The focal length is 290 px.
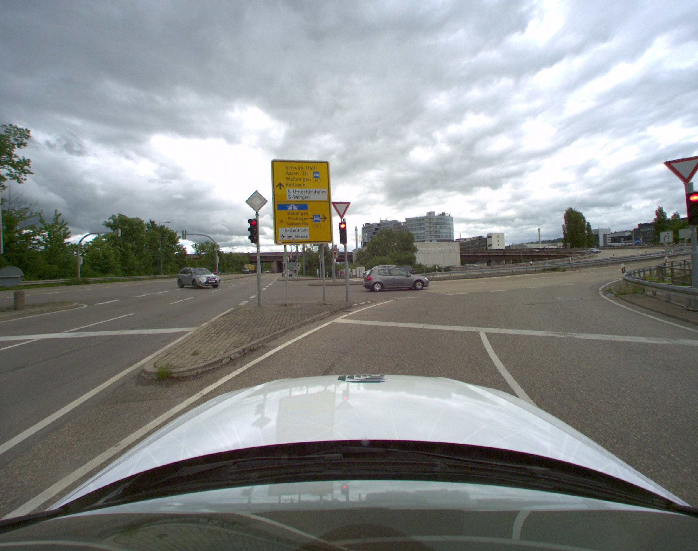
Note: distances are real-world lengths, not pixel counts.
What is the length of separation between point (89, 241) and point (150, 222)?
52.6ft

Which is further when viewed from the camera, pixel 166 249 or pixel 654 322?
pixel 166 249

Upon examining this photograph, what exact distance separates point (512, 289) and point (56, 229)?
47.4m

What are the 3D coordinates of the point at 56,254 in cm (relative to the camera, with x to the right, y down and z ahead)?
(-3302, -241, 3334)

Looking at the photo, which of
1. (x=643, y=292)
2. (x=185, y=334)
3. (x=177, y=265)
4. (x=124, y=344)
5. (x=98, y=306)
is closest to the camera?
(x=124, y=344)

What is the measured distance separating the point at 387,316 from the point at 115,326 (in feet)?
24.5

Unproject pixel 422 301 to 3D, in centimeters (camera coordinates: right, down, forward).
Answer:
(321, 108, 1234)

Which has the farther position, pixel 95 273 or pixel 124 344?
pixel 95 273

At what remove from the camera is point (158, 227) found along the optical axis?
56702 millimetres

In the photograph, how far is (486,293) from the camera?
47.2 feet

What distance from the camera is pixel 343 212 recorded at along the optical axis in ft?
40.5

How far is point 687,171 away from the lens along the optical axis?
7815 mm

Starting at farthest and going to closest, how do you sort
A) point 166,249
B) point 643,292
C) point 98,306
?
point 166,249, point 98,306, point 643,292

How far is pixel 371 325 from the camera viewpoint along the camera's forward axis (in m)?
7.36

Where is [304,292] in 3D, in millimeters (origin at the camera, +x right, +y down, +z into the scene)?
(-2819, 1050, 18431)

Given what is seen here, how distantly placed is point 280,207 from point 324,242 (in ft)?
7.01

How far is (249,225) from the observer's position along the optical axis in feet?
35.2

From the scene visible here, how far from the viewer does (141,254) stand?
161 feet

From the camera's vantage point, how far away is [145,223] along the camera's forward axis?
55183mm

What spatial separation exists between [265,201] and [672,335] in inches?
468

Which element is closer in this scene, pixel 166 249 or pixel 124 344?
pixel 124 344

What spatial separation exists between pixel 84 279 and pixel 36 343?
3730cm

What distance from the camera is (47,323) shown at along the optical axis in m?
8.86
